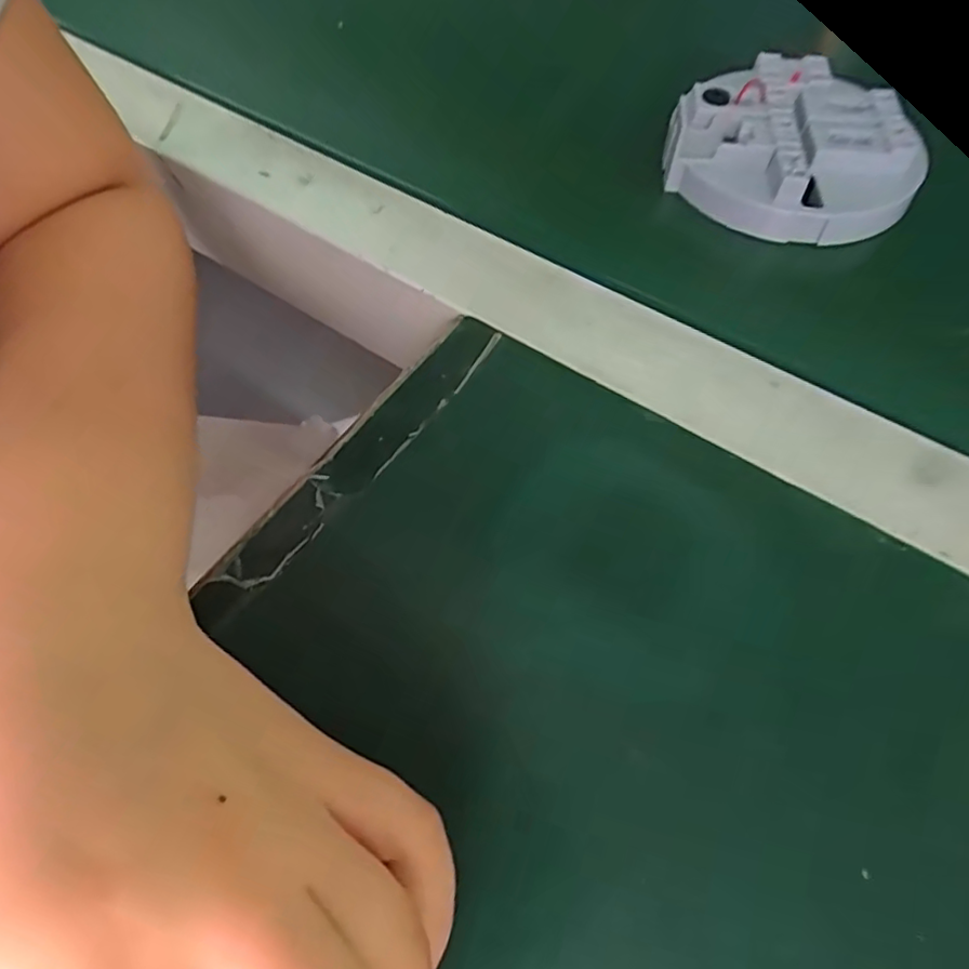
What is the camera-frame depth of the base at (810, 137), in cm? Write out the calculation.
Edge pixels: (661, 154), (928, 154)
Physical span across the view ≈ 10.8 cm
Span in pixels = 928 - 661 = 267 px
Focal length ≈ 650 px
Depth = focal length × physical span / span in pixels = 650 × 10.8 / 267 = 26.3 cm
